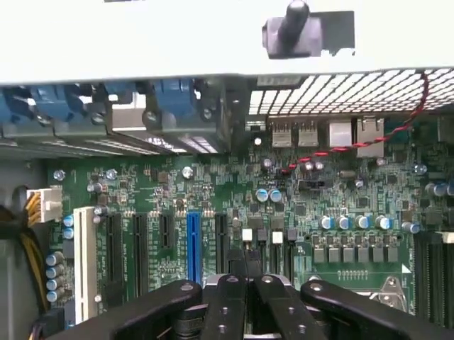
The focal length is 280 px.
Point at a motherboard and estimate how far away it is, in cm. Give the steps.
Location: (338, 219)
Endpoints: (52, 234), (444, 218)
Size in pixels = sqrt((444 - 52)^2 + (234 - 218)^2) = 392 px
True size: about 29.3 cm
Depth = focal length * true size / size in pixels = 280 * 29.3 / 392 = 20.9 cm
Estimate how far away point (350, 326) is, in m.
0.09
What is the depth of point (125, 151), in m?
0.17
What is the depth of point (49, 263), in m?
0.21
